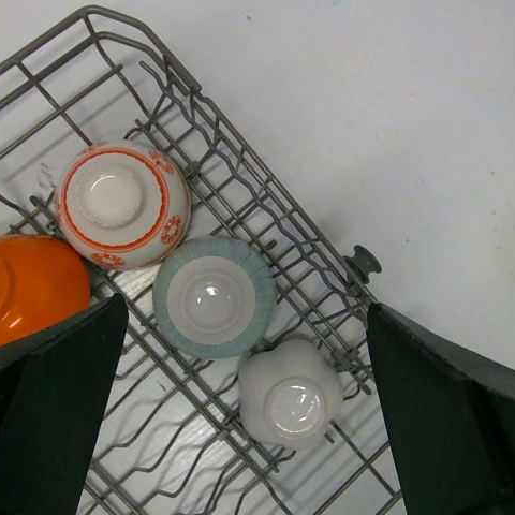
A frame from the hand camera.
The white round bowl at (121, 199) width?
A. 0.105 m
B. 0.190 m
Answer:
A. 0.105 m
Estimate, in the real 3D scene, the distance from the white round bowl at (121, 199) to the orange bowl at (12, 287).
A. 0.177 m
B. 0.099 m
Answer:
B. 0.099 m
